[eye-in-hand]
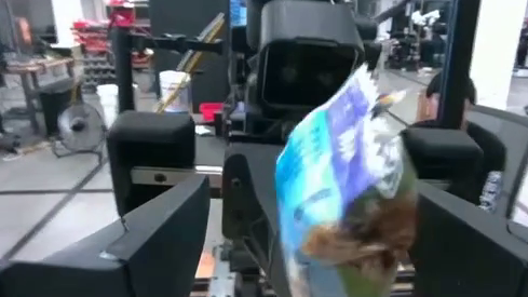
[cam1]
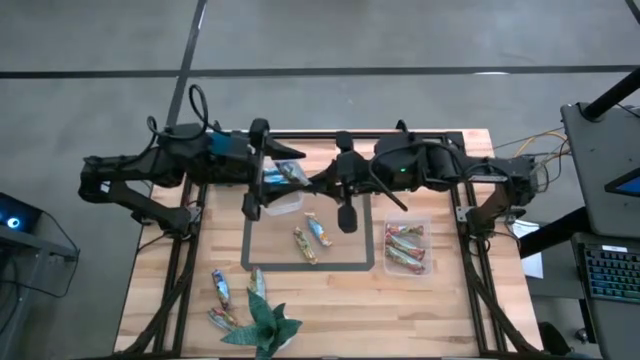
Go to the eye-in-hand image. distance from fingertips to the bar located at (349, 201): 0.041 meters.
